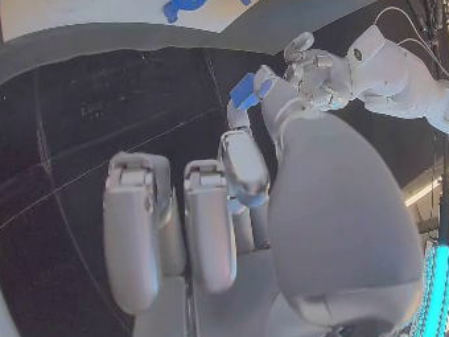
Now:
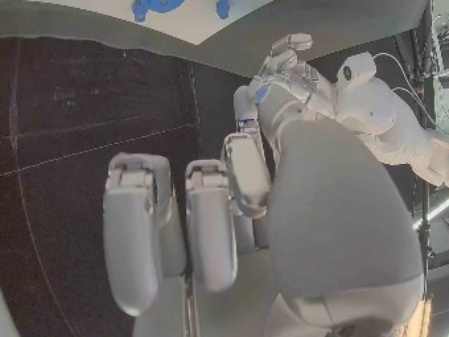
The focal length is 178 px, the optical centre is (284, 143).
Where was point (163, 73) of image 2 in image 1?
[182, 66]
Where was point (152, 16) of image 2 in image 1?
[182, 15]
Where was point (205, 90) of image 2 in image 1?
[225, 74]
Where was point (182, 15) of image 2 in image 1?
[209, 8]
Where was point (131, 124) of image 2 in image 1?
[160, 121]
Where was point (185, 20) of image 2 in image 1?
[211, 12]
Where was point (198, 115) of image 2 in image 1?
[222, 99]
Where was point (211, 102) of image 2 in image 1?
[233, 84]
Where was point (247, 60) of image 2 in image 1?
[266, 36]
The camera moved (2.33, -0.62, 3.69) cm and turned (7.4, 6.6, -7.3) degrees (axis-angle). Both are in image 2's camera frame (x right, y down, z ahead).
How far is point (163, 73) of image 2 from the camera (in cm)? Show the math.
Match in image 1: (182, 66)
Lens distortion: too large to triangulate
Depth: about 69.2 cm
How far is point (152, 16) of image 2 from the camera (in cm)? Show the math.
Match in image 1: (182, 15)
Lens distortion: too large to triangulate
Depth: about 19.9 cm
